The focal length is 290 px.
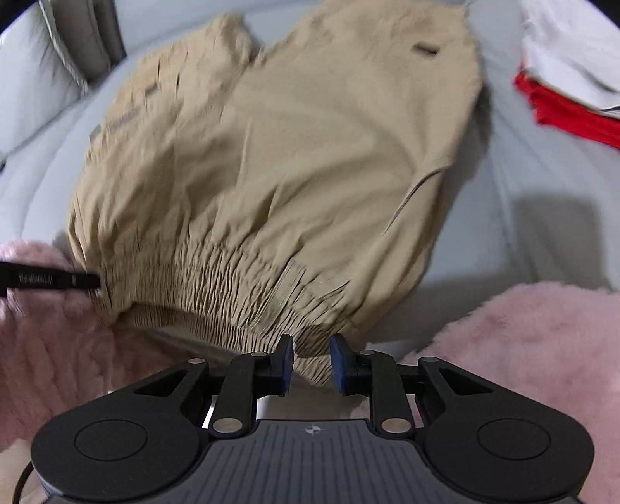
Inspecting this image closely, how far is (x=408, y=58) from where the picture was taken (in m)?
0.255

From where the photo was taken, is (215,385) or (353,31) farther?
(353,31)

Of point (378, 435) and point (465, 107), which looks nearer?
point (378, 435)

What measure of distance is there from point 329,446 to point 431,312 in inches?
6.32

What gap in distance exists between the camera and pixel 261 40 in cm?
34.6

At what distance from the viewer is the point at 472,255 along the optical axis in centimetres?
19.7

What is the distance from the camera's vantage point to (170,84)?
330 millimetres

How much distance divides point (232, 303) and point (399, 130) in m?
0.198

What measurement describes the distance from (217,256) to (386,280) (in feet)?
0.436

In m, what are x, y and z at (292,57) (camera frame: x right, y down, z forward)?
(-0.030, -0.256, 0.284)

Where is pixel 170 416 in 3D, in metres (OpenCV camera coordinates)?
(-0.033, 0.033, 0.053)

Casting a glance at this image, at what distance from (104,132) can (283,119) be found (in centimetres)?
31.8

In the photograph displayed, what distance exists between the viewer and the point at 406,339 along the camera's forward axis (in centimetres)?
18.8

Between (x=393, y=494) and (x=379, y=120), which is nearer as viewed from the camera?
(x=393, y=494)

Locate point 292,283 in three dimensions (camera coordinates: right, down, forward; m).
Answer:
(-0.018, 0.010, 0.208)

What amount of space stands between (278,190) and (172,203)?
10.4cm

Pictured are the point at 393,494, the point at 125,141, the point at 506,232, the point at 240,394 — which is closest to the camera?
the point at 393,494

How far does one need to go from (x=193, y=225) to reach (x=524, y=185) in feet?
0.965

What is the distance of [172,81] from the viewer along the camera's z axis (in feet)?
1.094

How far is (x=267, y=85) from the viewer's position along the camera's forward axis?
26.2 cm

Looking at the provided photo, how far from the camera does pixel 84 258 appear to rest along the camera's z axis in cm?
23.2

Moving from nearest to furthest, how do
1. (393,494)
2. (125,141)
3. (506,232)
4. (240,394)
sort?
(393,494) → (240,394) → (506,232) → (125,141)

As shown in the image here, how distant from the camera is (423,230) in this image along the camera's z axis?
20.0cm
